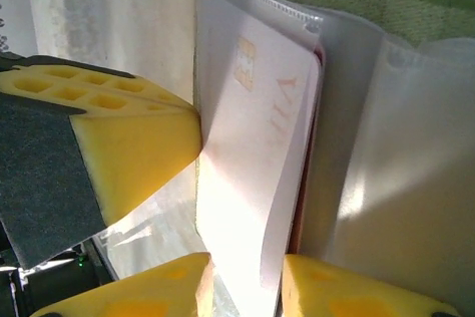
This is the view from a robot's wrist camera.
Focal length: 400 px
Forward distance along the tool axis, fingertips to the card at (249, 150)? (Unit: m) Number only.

0.031

